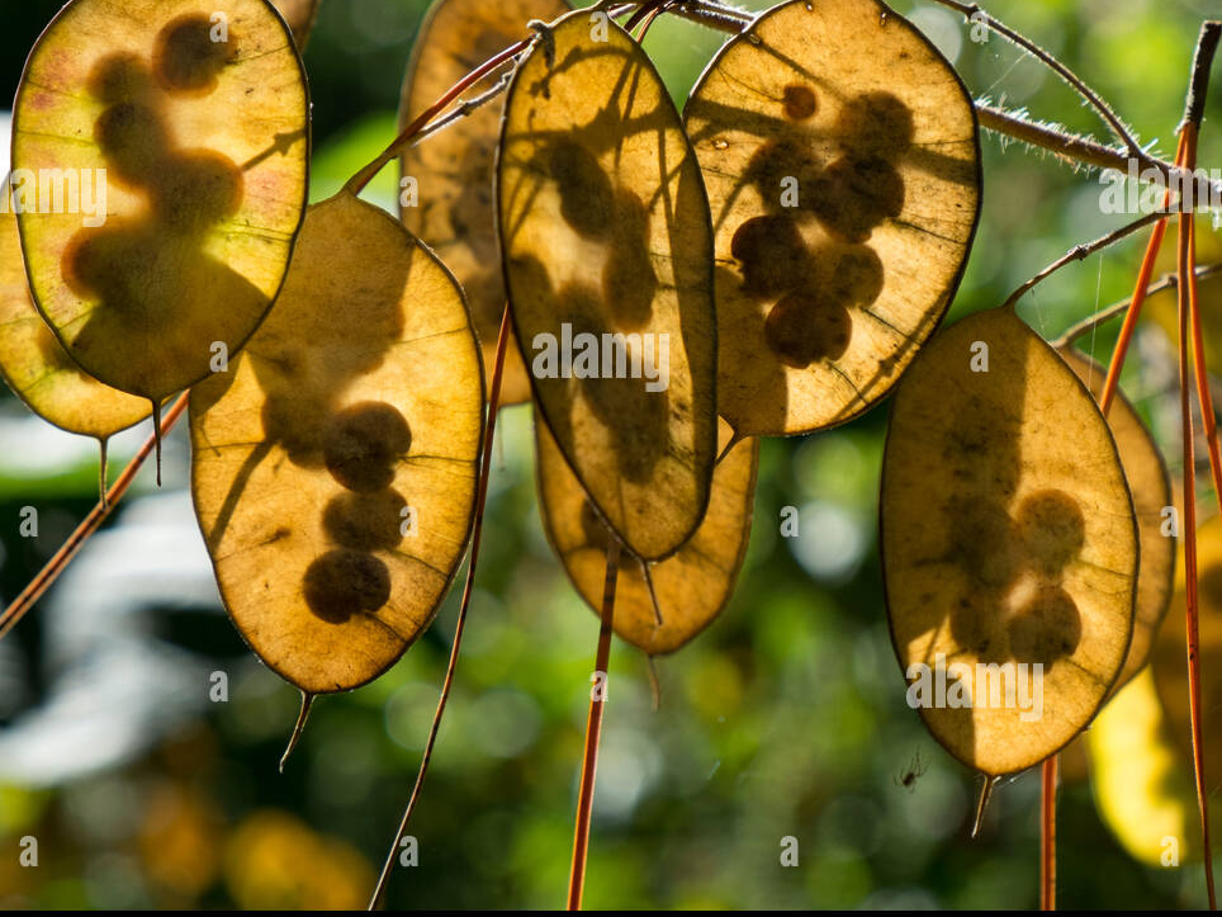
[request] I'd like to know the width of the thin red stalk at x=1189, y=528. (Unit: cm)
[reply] About 0.1cm, judging by the image.
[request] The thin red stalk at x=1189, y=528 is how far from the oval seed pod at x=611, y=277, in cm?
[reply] They're about 5.8cm apart.
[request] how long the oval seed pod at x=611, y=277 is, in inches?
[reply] I make the oval seed pod at x=611, y=277 about 1.7in.
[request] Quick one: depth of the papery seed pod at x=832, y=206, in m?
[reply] Roughly 0.166m from the viewpoint.
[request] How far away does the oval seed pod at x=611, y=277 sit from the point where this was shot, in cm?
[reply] 15.2cm, roughly.
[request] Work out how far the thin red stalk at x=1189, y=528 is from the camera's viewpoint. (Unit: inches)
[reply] 6.7in.
